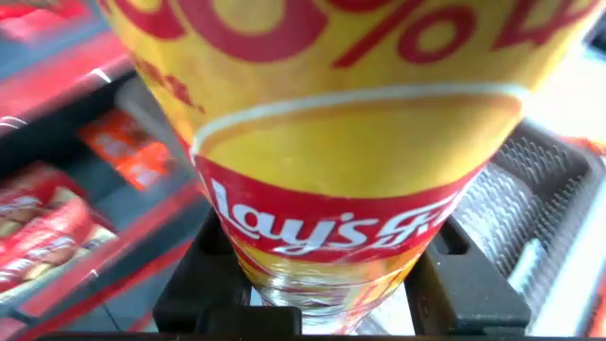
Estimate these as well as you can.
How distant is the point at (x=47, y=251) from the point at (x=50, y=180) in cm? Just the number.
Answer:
15.6
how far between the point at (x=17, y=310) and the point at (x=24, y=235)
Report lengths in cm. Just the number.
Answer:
17.0
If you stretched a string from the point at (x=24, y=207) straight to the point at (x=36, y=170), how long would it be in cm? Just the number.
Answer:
8.2
